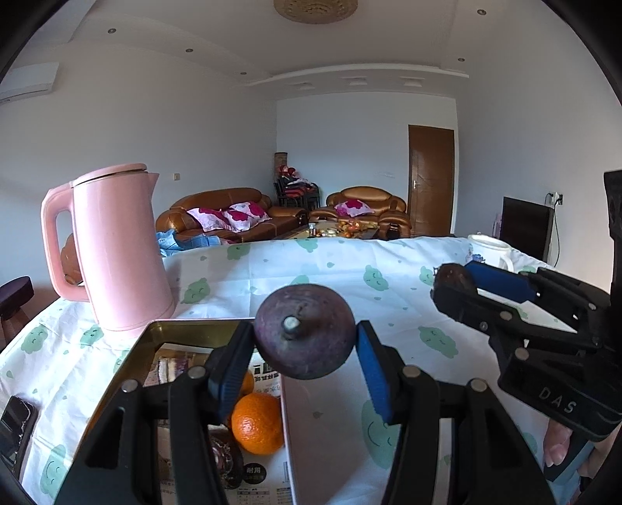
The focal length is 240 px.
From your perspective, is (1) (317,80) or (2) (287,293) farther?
(1) (317,80)

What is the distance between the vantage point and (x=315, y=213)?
3590 mm

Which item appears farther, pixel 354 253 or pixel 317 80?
pixel 317 80

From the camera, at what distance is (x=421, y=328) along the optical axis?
0.29 m

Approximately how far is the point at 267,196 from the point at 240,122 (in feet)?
4.64

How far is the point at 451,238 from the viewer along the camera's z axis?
0.51 meters

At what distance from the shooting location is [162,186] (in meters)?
2.31

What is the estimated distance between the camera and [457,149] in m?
3.26

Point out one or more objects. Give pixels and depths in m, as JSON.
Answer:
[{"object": "purple round fruit", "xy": [305, 336], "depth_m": 0.097}, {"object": "pink kettle", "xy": [117, 249], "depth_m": 0.231}, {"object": "orange", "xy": [257, 424], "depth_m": 0.126}, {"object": "gold tin", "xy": [156, 330], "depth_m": 0.228}]

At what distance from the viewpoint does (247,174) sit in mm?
3754

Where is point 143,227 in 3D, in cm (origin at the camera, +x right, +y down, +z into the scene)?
(-21.5, -5.2, 26.2)

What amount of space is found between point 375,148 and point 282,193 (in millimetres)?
1905

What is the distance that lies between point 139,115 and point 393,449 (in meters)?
3.06

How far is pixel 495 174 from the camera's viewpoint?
2.09 meters

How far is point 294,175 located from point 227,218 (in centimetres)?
216.0

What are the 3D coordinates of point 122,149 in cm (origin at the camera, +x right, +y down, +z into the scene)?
(-187.3, -119.7, 169.2)

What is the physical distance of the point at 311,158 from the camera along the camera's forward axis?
4.29 metres

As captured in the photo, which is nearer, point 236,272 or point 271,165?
point 236,272
